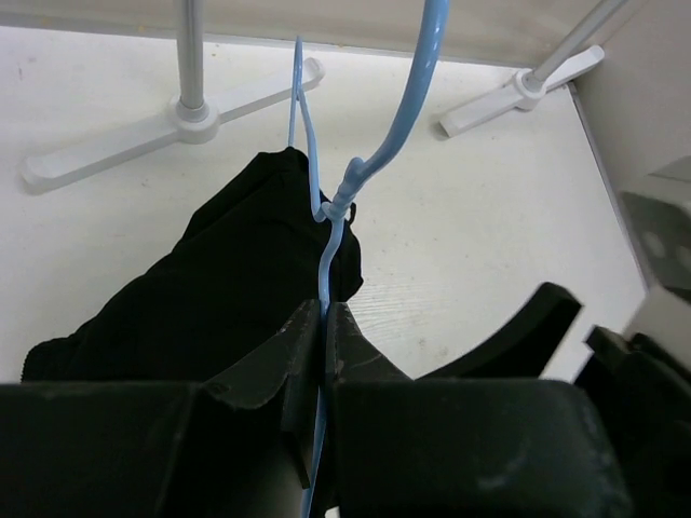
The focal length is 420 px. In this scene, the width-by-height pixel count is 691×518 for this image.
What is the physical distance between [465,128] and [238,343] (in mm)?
472

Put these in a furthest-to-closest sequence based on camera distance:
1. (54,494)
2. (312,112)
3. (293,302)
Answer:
(312,112) > (293,302) > (54,494)

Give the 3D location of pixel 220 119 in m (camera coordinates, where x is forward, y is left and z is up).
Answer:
(0.506, 0.154, 0.176)

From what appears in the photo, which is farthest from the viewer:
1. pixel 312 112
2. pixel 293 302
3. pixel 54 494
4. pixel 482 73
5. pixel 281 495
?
pixel 482 73

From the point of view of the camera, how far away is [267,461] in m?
0.058

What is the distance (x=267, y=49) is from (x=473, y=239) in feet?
1.248

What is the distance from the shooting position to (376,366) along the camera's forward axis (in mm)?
87

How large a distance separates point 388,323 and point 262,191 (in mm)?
235

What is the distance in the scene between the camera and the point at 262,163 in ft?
1.135

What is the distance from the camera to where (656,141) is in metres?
0.629

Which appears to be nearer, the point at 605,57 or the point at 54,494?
the point at 54,494

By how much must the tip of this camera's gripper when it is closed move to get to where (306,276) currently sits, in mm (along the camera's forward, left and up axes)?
(174, 27, 7)

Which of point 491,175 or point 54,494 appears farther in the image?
point 491,175

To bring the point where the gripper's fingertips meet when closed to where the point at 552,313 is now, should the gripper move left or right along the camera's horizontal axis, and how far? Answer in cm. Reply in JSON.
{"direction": "right", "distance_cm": 8.9}

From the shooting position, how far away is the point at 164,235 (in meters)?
0.456

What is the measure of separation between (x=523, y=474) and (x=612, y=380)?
0.451ft

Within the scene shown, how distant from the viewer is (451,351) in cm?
50.6

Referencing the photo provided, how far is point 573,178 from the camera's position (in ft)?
2.145

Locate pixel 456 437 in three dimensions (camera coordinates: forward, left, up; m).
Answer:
(0.031, -0.008, -0.013)

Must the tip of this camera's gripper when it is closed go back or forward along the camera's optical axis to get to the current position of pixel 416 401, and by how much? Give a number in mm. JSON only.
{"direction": "back", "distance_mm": 116}

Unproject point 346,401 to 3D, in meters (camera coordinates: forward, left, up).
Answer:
(0.038, 0.000, -0.012)

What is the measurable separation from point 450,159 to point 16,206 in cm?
52.0

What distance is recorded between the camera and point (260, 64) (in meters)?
0.558

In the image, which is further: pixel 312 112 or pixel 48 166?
pixel 312 112

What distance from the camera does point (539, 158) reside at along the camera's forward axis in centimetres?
64.6

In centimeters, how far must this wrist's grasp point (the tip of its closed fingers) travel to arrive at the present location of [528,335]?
8.4
